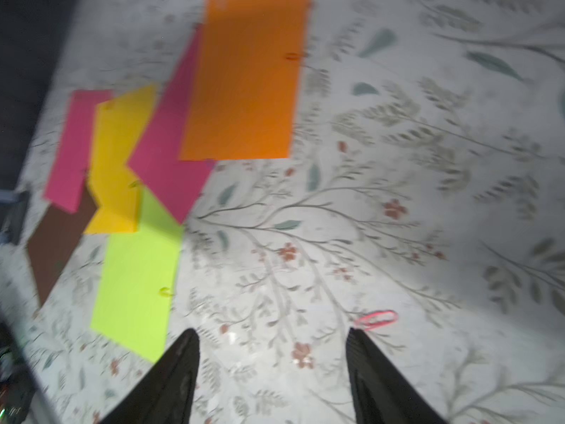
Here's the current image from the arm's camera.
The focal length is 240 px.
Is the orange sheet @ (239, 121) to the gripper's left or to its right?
Left.
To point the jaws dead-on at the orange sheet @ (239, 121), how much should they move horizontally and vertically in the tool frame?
Left by 42 millimeters, then up by 51 millimeters.
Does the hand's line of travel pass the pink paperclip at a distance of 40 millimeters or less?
Nope.
